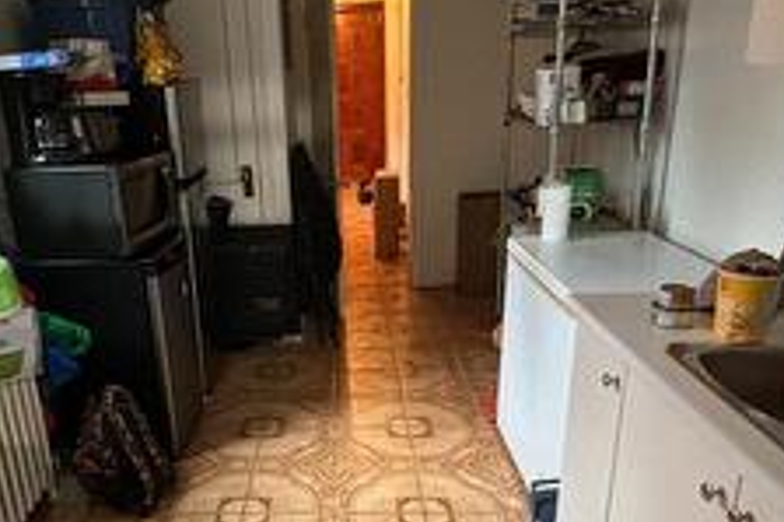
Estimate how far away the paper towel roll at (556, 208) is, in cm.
217.0
